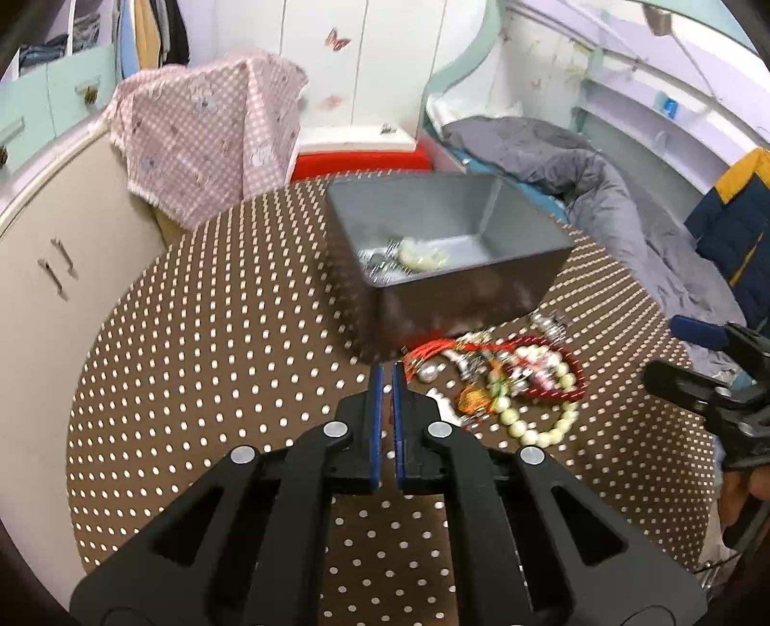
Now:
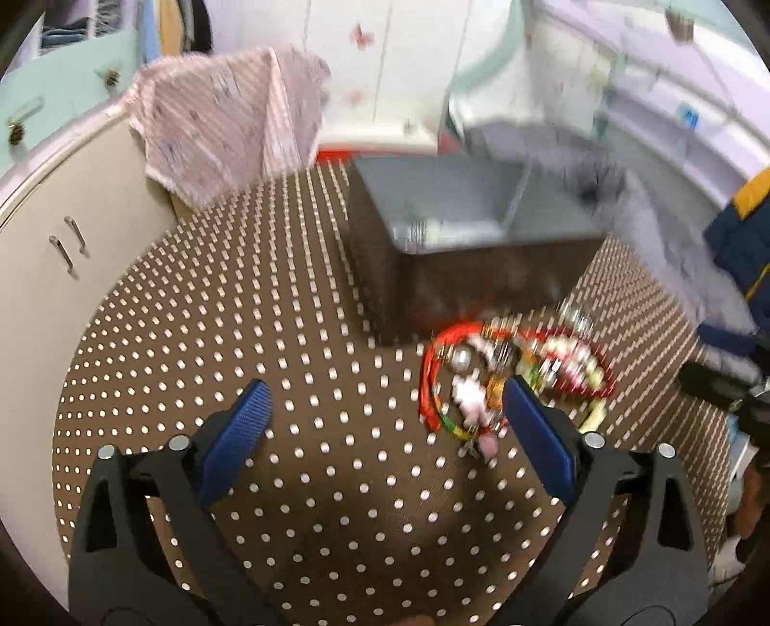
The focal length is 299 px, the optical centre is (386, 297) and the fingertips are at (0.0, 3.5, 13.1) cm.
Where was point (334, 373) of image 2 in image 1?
[321, 390]
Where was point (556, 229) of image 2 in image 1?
[524, 247]
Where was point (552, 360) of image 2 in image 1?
[522, 368]
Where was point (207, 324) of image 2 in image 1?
[201, 350]
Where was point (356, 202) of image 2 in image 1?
[334, 230]
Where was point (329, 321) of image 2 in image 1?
[313, 341]
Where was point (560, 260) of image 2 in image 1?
[529, 272]
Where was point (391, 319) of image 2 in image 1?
[370, 340]
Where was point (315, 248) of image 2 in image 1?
[296, 268]
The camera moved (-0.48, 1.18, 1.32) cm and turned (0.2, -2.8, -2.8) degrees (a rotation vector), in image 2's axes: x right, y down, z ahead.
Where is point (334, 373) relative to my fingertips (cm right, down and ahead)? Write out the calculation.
Match in image 1: (321, 390)
Lens distortion: too large to triangulate
Depth by eye ≈ 14.2 cm
Right of the camera ≈ -2.6 cm
Down from the camera ≈ 3.7 cm
From the fingertips = (right, down, depth) − fingertips = (-2.6, 3.7, 14.2) − (0.0, 3.5, 13.1) = (-2.6, 0.2, 1.1) cm
Between the fingers? maybe
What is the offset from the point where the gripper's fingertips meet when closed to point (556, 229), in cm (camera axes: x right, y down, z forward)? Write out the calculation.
Match in image 1: (524, 247)
Lens distortion: too large to triangulate
Depth by eye ≈ 18.5 cm
Right of the camera ≈ 12.2 cm
Down from the camera ≈ -4.9 cm
From the fingertips = (right, down, depth) − fingertips = (12.2, -4.9, 18.5) − (0.0, 3.5, 13.1) = (12.2, -8.4, 5.4) cm
Between the fingers? no
